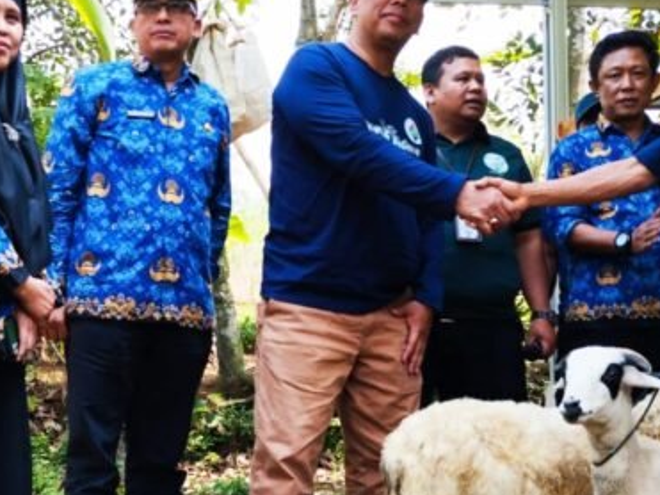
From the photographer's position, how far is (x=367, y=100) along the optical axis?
4.32 m

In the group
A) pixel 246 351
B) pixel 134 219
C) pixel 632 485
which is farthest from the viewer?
pixel 246 351

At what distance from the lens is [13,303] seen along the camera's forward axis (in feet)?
12.0

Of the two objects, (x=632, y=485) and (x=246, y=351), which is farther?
(x=246, y=351)

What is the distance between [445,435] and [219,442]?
209 inches

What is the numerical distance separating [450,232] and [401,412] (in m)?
1.20

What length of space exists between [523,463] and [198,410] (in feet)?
18.2

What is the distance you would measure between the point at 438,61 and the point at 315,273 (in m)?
1.76

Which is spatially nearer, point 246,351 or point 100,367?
point 100,367

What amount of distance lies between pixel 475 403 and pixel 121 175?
1.63 metres

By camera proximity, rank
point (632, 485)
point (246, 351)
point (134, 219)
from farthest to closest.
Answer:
1. point (246, 351)
2. point (134, 219)
3. point (632, 485)

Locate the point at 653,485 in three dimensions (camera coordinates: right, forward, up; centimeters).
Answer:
(106, 379, -78)

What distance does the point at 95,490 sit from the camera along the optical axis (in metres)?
4.39

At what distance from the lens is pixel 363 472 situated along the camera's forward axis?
439 centimetres

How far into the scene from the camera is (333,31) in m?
12.2

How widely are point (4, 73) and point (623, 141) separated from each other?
280cm

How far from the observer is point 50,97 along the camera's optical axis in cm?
1137

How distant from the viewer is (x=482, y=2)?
7.79 m

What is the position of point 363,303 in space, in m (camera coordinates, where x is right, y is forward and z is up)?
(0.12, 4.23, -0.21)

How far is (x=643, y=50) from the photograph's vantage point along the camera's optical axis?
5.20 m

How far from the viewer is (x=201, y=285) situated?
455 centimetres

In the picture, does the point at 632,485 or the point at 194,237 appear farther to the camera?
the point at 194,237

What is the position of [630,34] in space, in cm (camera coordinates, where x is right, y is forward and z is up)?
(133, 521, 94)
